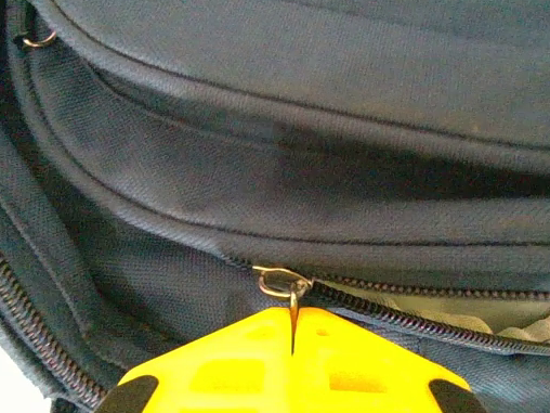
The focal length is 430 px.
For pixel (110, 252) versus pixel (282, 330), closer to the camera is pixel (282, 330).
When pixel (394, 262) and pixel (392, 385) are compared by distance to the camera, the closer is pixel (392, 385).
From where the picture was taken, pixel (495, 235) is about 8.7 centimetres away.
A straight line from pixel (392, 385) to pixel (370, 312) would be 3.5 centimetres long.
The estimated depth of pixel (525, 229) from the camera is 8.6 centimetres.
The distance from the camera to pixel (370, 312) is 9.9 centimetres.
